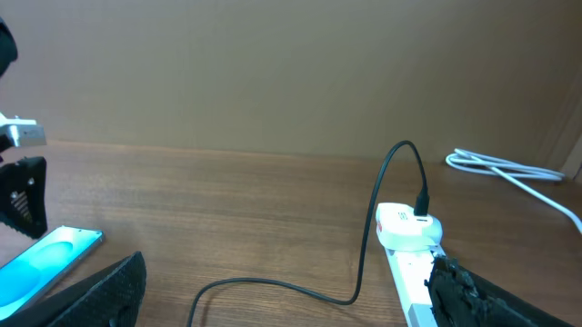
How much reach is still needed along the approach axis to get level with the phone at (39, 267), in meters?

About 0.169 meters.

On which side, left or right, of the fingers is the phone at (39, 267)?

Left.

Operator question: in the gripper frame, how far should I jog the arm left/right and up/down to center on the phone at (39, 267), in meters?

Left by 0.272 meters, down by 0.165 meters.

